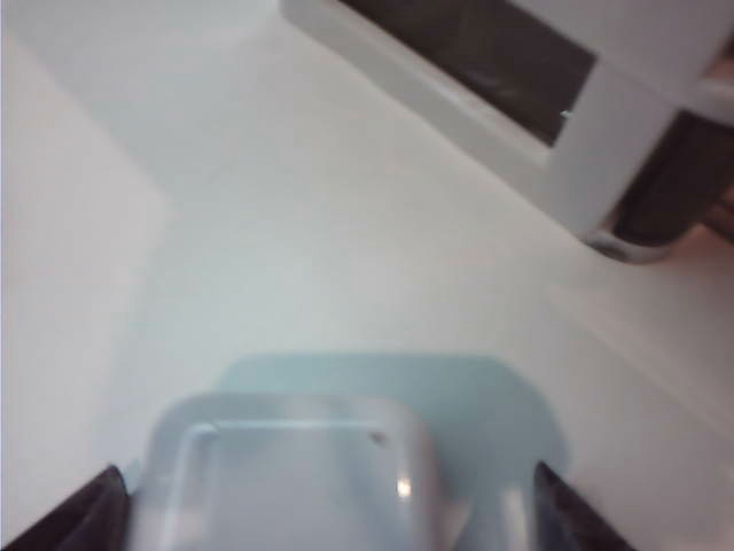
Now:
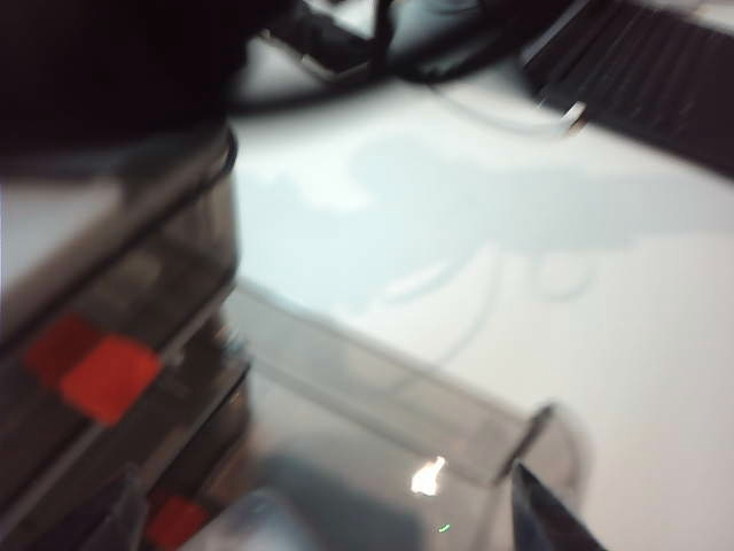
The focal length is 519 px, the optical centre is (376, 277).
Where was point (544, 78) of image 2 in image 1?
out of view
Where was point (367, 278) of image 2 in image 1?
out of view
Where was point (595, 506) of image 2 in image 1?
out of view
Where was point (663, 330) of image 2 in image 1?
out of view
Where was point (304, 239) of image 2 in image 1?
out of view
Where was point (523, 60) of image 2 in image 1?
out of view
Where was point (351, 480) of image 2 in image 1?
out of view
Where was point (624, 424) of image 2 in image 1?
out of view
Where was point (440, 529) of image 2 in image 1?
out of view
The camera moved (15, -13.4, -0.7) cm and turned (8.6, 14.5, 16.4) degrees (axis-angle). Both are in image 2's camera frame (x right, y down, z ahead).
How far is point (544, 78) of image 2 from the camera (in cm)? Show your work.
Match in image 1: out of view, so can't triangulate
Depth by eye: about 45.5 cm
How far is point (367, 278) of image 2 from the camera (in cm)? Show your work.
Match in image 1: out of view, so can't triangulate
Depth by eye: about 31.1 cm
